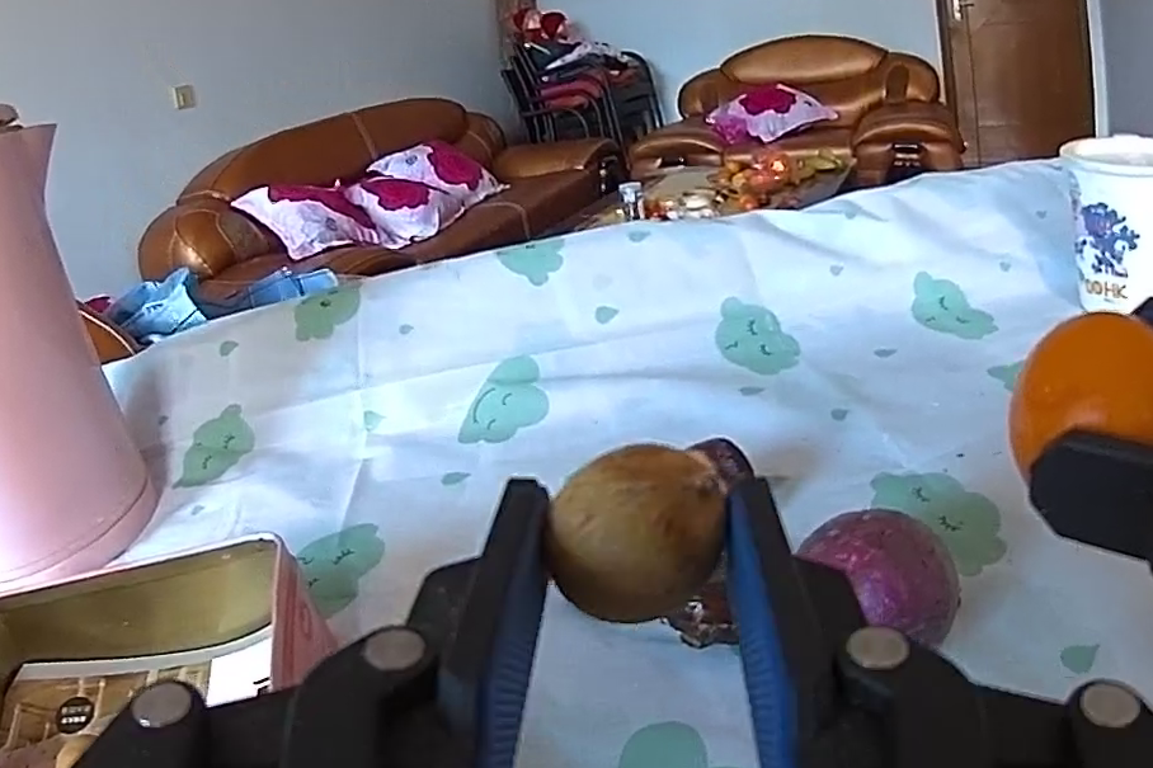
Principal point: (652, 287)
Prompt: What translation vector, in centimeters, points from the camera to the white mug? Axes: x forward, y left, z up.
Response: [35.4, -27.9, 5.3]

